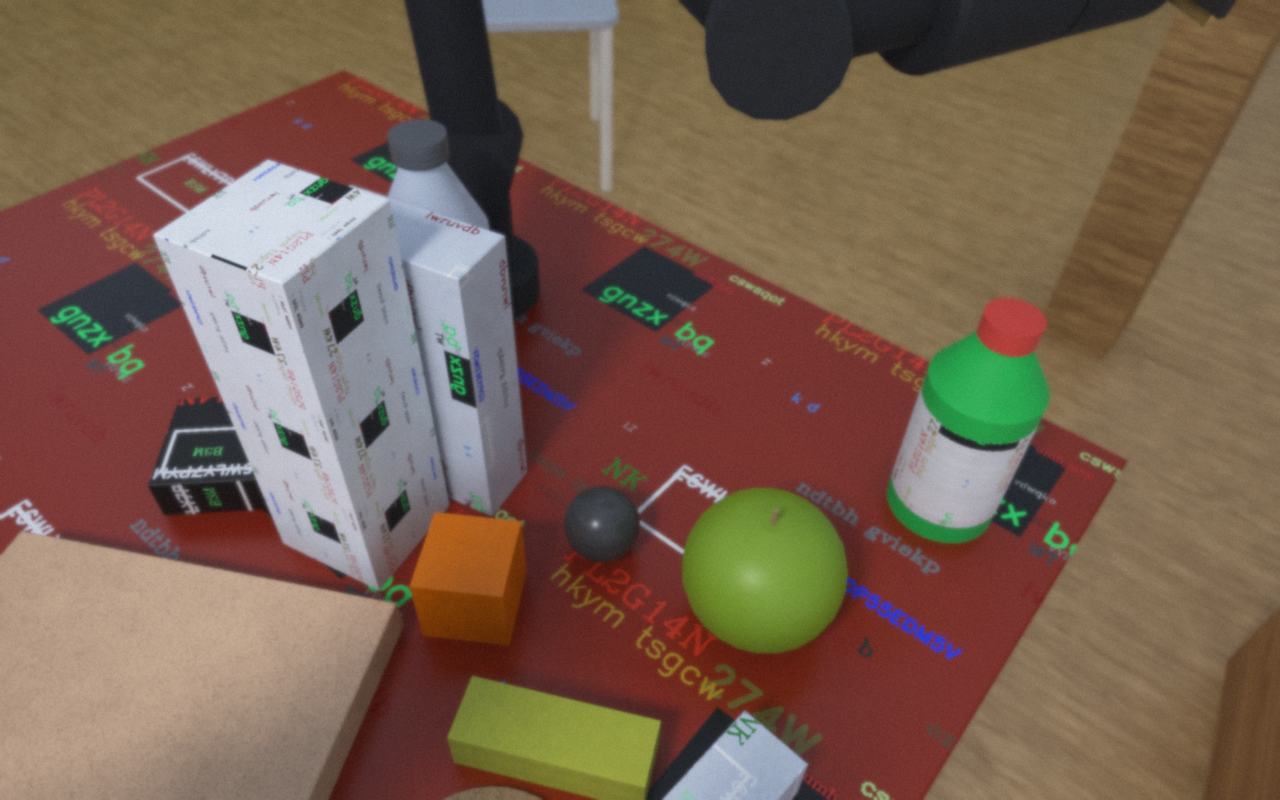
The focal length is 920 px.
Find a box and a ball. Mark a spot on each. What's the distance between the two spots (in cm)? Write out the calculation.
Box: at (315, 361), depth ≈ 38.6 cm
Ball: at (602, 524), depth ≈ 49.1 cm
Gap across the image ≈ 14.3 cm
Depth gap = 49.1 − 38.6 = 10.5 cm
Total distance = √(gap across the image² + depth gap²) = √(14.3² + 10.5²) = 17.7 cm
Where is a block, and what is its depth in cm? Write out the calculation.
Position in the image: (470, 578)
Edge pixels: (461, 639), (475, 516)
Span in the image = √((475 − 461)² + (639 − 516)²) = 124 px
Real span ≈ 6.4 cm
Depth = focal length × real span ÷ span in the image = 920 × 6.4 ÷ 124 = 47.5 cm
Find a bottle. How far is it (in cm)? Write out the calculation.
Position in the image: (971, 425)
Edge pixels: (919, 393), (1028, 444)
Span in the image = √((1028 − 919)² + (444 − 393)²) = 120 px
Real span ≈ 6.1 cm
Depth = focal length × real span ÷ span in the image = 920 × 6.1 ÷ 120 = 46.8 cm
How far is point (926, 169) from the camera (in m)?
2.534
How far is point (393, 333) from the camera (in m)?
0.431
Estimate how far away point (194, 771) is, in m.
0.408
